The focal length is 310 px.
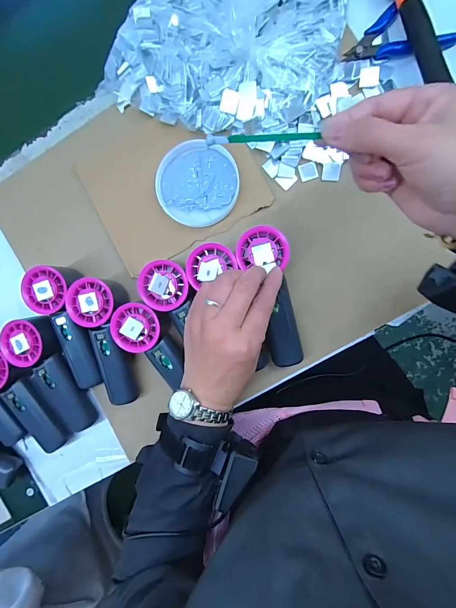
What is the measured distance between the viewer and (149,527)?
0.298 metres

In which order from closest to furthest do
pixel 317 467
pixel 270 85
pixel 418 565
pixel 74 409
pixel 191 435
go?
pixel 418 565
pixel 317 467
pixel 191 435
pixel 270 85
pixel 74 409

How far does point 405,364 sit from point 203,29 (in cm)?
107.7

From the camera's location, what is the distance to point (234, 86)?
1.150 ft

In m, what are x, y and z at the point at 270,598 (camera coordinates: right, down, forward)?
(0.023, 0.161, 0.169)

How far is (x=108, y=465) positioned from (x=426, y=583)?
14.87 inches

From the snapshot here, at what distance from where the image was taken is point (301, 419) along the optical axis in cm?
36.9

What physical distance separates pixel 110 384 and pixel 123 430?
3.32 inches

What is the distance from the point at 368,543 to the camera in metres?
0.179

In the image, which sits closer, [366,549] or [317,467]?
[366,549]

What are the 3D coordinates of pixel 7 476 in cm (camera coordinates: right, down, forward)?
(-29.4, 23.0, 41.1)

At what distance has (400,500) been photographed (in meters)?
0.190

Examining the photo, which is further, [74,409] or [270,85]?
[74,409]

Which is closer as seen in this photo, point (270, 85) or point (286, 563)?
point (286, 563)

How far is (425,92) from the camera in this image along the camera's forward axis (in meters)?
0.212

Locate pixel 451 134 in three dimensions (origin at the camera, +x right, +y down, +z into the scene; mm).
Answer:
(144, -109, 199)

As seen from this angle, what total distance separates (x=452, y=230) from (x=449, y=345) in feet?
3.312

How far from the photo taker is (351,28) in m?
0.362

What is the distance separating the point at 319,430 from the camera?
26.5cm

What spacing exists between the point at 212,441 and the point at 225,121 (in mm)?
358

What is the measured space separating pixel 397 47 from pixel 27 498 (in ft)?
2.441

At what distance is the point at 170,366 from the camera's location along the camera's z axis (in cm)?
36.6

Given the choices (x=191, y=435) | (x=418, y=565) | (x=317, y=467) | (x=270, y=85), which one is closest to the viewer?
(x=418, y=565)
